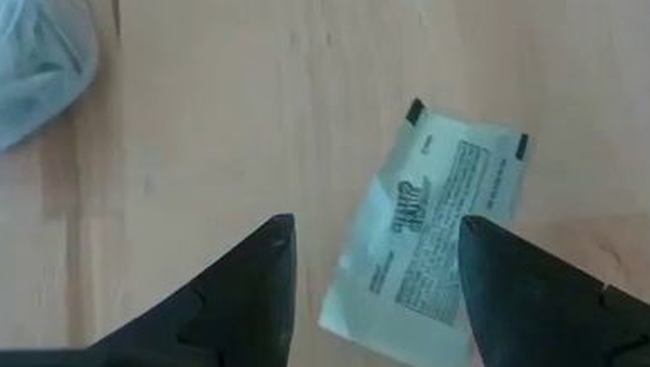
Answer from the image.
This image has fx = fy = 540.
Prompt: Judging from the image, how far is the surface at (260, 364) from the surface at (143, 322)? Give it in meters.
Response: 0.019 meters.

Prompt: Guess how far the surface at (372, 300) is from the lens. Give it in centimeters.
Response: 13.2 centimeters.

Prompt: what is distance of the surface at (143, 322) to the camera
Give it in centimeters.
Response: 6.6 centimeters.

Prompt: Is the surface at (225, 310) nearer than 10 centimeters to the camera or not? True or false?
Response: True.

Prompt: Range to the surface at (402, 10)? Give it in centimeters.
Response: 14.3 centimeters.

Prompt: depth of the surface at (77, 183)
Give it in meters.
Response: 0.145 meters.

